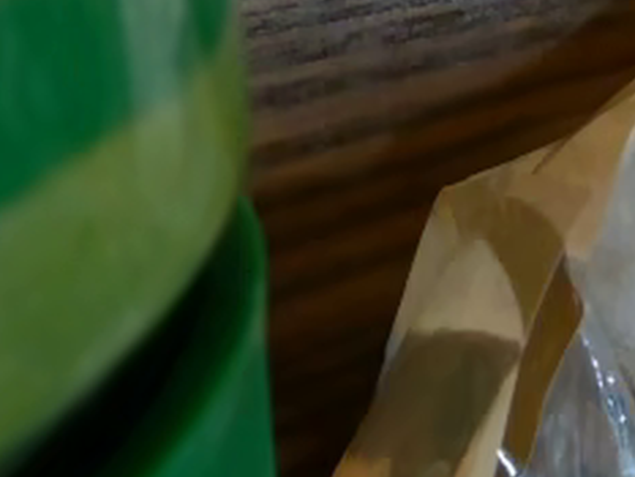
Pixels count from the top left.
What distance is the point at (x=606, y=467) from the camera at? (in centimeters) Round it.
around 12 centimeters

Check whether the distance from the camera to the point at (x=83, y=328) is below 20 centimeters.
yep

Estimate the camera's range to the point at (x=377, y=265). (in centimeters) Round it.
around 11 centimeters

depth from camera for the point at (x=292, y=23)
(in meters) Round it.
around 0.09 meters

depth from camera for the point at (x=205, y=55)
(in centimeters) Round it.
around 9 centimeters

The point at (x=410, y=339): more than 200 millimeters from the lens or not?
nope

